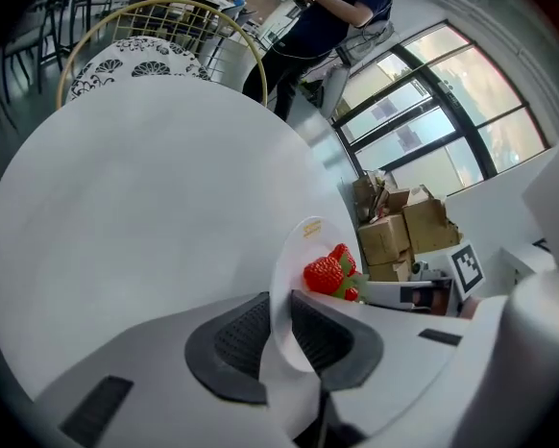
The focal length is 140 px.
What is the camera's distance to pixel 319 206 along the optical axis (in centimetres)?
24.7

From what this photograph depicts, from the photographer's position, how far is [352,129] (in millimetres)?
2917

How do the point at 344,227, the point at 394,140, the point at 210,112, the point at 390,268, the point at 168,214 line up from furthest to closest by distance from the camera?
the point at 394,140, the point at 390,268, the point at 344,227, the point at 210,112, the point at 168,214

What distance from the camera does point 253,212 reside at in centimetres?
15.8

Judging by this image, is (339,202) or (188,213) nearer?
(188,213)

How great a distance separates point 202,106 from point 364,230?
227.4cm

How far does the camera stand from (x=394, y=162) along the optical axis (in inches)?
97.57

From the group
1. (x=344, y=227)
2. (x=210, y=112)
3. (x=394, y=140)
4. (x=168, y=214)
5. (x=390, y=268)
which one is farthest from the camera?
(x=394, y=140)

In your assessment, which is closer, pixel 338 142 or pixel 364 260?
pixel 364 260

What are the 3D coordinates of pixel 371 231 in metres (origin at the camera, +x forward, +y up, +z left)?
(1.877, -0.106, -1.315)

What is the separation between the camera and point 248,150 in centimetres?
17.9

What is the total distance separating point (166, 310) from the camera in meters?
0.08

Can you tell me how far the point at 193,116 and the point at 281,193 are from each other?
15.1cm

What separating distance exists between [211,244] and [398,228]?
2511 millimetres

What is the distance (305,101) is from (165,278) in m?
4.00

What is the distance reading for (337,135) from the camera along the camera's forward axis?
123.13 inches

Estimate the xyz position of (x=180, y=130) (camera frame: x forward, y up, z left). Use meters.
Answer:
(0.123, 0.101, 0.108)

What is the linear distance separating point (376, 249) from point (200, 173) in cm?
231.5

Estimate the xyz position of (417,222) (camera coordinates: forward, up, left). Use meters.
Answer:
(1.729, 0.016, -2.119)

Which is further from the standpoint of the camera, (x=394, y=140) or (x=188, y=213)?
(x=394, y=140)

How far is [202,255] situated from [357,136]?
3.95m

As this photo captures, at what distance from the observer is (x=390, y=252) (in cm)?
172.3

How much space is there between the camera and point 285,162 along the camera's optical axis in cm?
22.2
